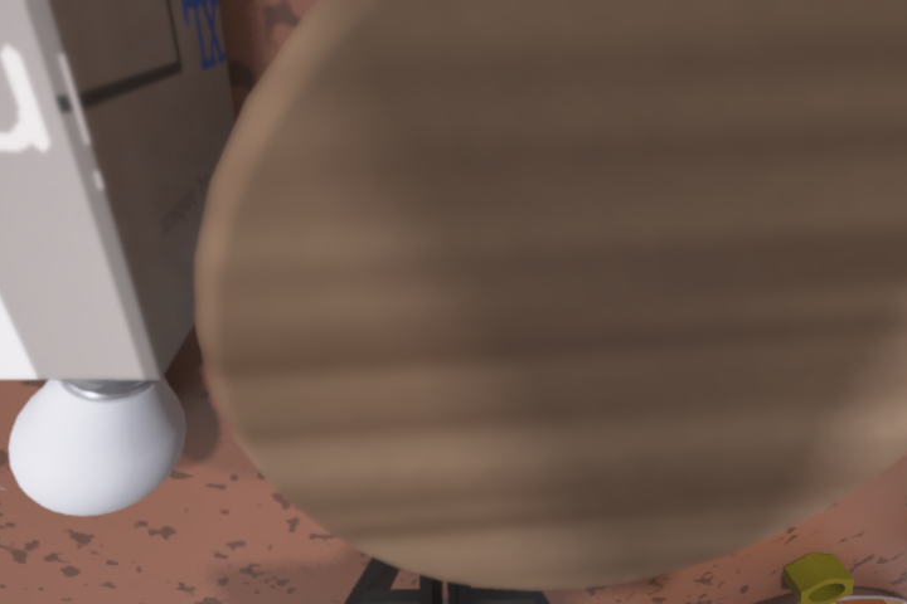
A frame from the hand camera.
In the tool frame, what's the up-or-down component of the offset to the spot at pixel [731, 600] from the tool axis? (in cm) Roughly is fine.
6 cm down.
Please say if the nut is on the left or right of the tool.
Right.
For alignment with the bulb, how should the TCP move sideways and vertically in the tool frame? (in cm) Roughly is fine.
5 cm left; 4 cm up.
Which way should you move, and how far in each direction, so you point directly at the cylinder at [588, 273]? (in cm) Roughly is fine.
0 cm right; 8 cm up.
